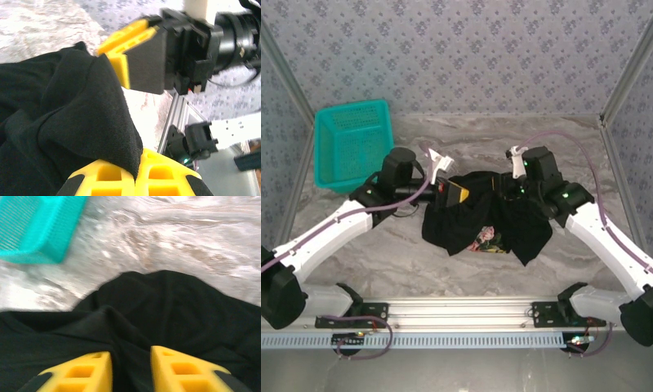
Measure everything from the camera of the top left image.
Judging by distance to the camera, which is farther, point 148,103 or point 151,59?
point 148,103

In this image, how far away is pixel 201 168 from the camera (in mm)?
558

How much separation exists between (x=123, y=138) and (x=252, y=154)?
0.82 m

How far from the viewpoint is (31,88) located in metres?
0.32

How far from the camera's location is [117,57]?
13.2 centimetres

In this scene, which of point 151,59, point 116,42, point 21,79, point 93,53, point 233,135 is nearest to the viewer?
point 151,59

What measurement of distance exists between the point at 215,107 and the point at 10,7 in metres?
0.80

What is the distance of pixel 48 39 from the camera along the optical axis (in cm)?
43.1

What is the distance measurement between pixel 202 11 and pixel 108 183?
0.15 metres

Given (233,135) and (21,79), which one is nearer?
(21,79)

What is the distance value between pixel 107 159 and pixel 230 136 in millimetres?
388

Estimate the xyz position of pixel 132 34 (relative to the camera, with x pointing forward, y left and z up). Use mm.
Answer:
(167, 0, 66)

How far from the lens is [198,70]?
0.442 ft

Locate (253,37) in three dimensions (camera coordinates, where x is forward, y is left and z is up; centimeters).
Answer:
(15.2, -11.6, 5.9)

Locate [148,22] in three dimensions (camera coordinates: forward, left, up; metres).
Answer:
(0.165, -0.016, 0.078)

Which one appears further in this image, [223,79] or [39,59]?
[223,79]

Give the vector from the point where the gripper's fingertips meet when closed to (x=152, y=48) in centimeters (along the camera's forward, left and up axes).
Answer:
(3.7, -1.5, 7.6)

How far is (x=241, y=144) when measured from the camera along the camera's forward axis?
34.78 inches

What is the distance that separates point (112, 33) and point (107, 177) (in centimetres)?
70.3

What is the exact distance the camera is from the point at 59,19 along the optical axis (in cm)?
49.8

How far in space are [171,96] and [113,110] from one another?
62.6 centimetres

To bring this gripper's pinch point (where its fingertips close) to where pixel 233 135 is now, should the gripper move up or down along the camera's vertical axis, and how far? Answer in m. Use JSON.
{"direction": "down", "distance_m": 0.051}

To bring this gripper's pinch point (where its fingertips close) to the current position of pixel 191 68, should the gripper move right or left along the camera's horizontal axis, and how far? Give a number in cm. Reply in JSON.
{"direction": "right", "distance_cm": 5.0}

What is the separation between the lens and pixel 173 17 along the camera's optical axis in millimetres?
150

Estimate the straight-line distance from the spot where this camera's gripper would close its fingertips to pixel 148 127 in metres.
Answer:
0.41

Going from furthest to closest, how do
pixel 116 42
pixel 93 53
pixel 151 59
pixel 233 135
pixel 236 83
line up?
pixel 236 83 → pixel 93 53 → pixel 233 135 → pixel 116 42 → pixel 151 59

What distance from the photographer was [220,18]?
0.504 feet
